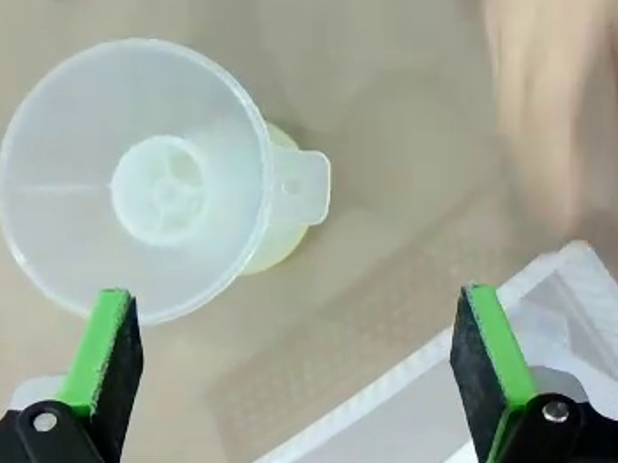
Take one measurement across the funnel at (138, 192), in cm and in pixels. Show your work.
Physical size ≈ 10.0 cm
Edge pixels: (42, 289), (243, 88)
Size in pixels = √((243 − 42)² + (289 − 88)²) = 284 px
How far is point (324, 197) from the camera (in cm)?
21.5
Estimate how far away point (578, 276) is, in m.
0.345
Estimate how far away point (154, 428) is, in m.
0.423
